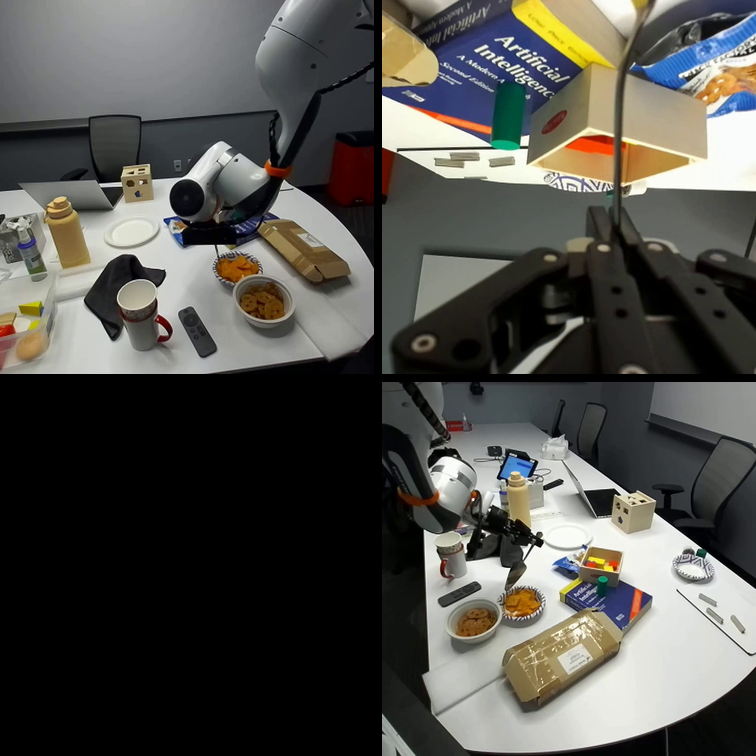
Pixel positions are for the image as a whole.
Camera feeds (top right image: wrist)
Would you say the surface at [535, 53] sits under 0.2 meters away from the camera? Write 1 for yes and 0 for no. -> 0
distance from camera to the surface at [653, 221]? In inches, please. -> 74.1 inches from the camera.
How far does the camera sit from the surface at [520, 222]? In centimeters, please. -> Its depth is about 199.4 centimeters.
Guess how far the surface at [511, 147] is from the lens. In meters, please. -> The camera is 0.372 meters from the surface at [511, 147].
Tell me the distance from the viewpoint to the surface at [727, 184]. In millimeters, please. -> 841 millimeters, roughly.
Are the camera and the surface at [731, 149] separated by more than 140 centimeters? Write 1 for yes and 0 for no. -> 0
